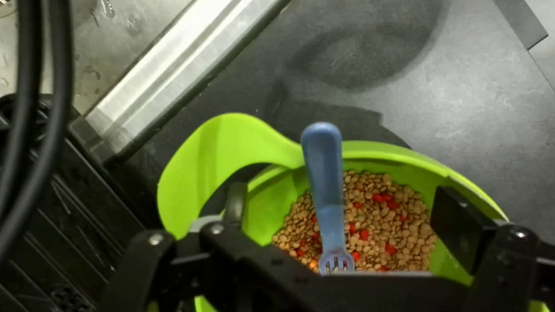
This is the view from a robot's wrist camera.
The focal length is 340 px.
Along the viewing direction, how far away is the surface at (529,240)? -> about 110 mm
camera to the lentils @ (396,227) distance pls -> about 247 mm
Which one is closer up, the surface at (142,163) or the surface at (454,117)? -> the surface at (454,117)
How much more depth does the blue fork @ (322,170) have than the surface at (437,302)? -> about 78 mm
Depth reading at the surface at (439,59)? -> about 227 mm
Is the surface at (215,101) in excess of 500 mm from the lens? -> nope
